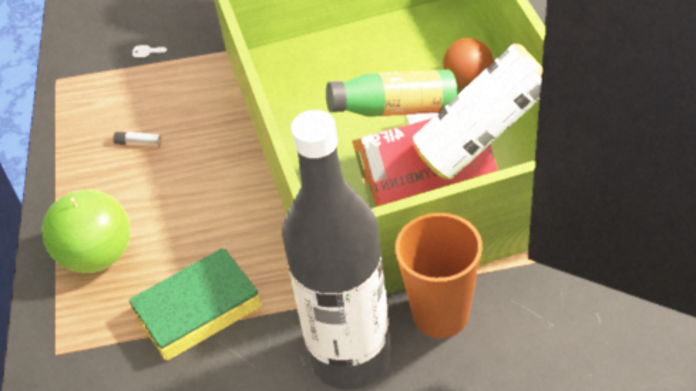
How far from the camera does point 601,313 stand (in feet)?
3.225

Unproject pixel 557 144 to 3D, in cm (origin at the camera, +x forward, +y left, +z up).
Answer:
(76.3, -15.2, 3.7)

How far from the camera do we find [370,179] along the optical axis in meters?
1.027

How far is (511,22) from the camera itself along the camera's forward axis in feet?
3.734

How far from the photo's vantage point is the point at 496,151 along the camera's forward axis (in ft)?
3.689

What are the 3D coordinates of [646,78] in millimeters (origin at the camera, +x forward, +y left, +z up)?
(678, -194, 76)

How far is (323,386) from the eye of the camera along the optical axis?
3.148ft

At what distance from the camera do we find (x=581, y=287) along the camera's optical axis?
1.004 meters

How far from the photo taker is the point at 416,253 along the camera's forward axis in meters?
0.964

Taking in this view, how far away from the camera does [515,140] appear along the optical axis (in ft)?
3.716

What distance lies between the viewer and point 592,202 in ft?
2.588

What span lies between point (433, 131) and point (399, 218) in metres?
0.091

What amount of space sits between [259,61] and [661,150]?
0.630 meters

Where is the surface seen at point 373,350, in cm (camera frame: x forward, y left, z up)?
(92.2, -2.2, -13.6)
